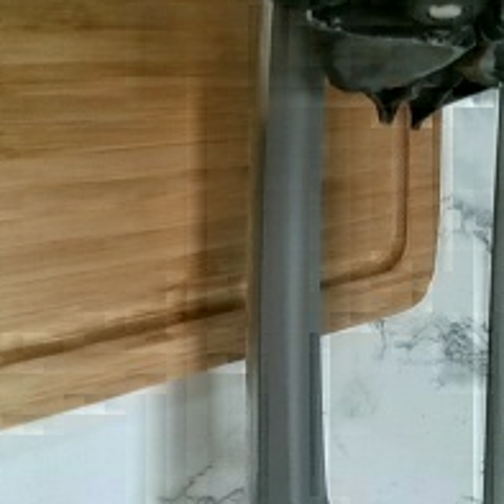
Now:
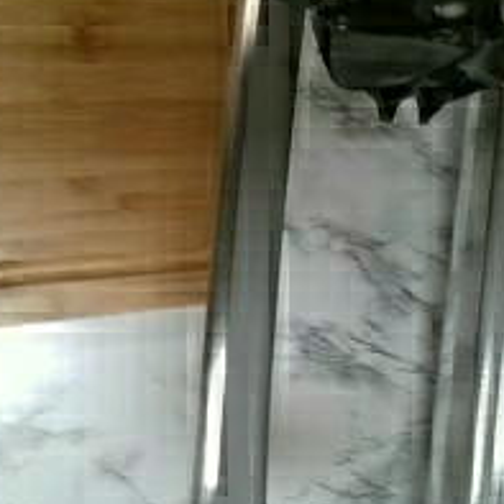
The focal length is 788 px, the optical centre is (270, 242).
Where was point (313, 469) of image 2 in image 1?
[461, 481]
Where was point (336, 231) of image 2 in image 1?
[467, 211]
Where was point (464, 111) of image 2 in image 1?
out of view
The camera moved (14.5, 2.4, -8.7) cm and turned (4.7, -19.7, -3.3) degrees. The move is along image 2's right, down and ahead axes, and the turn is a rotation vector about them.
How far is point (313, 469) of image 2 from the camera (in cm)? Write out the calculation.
Match in image 1: (461, 481)
Lens distortion: small
Without the rotation = (461, 481) rotated by (-4.7, 19.7, 3.3) degrees = (780, 622)
Parallax in x = 780 - 313 = 467 px
Pixels from centre = 780 - 270 = 510 px
Depth = (focal length * move right - pixels from centre * move ahead) / parallax = (788 * 14.5 - 510 * (-8.7)) / 467 = (11426 - (-4437)) / 467 = 15863 / 467 = 34.0 cm
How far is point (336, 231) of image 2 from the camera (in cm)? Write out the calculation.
Match in image 1: (467, 211)
Lens distortion: small
Without the rotation = (467, 211) rotated by (-4.7, 19.7, 3.3) degrees = (796, 299)
Parallax in x = 796 - 336 = 460 px
Pixels from centre = 796 - 270 = 526 px
Depth = (focal length * move right - pixels from centre * move ahead) / parallax = (788 * 14.5 - 526 * (-8.7)) / 460 = (11426 - (-4576.2)) / 460 = 16002.2 / 460 = 34.8 cm
